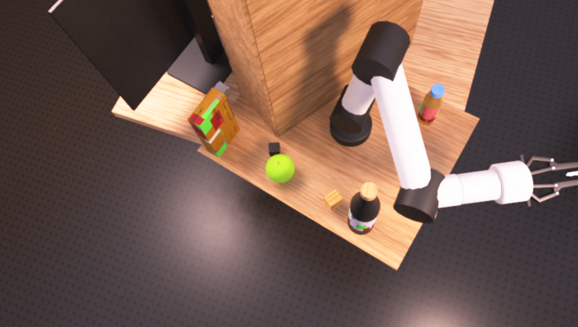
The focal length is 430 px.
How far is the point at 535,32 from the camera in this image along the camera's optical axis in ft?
6.117

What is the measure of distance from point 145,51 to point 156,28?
5.6cm

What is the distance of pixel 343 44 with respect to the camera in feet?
3.049

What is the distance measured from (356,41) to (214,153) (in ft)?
1.405

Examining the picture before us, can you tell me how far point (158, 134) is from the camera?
6.019 ft

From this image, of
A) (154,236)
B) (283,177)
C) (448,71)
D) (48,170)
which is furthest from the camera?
(48,170)

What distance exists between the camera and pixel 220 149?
1.061m

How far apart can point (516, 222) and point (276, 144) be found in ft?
3.397

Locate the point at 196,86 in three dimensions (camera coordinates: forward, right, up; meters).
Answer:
(1.158, -0.248, 0.207)

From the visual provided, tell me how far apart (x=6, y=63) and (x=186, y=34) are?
1.479 meters

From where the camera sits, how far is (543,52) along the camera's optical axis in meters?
1.824

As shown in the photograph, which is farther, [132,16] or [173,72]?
[173,72]

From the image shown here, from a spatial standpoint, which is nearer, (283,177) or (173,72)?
(283,177)

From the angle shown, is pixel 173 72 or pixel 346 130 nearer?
pixel 346 130

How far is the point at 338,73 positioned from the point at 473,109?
3.179 ft

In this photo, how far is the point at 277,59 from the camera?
32.27 inches

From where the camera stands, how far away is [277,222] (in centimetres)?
164.6

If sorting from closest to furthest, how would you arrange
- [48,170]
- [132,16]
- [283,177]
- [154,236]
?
[132,16], [283,177], [154,236], [48,170]

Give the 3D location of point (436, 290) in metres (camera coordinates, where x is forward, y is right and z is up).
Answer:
(1.506, 0.516, -0.444)

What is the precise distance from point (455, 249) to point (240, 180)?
33.30 inches

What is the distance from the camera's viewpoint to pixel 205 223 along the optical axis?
5.477 ft

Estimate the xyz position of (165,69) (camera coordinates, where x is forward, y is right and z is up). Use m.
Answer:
(1.051, -0.301, 0.228)

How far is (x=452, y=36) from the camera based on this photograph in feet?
3.804
